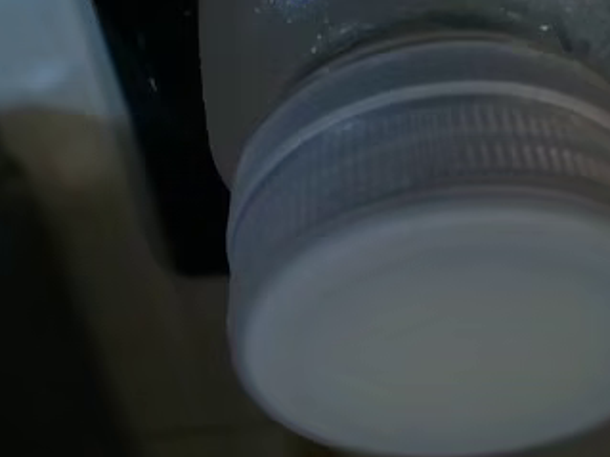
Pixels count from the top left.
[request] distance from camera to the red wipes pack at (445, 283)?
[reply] I'd need a view that shows the red wipes pack, and this one doesn't.
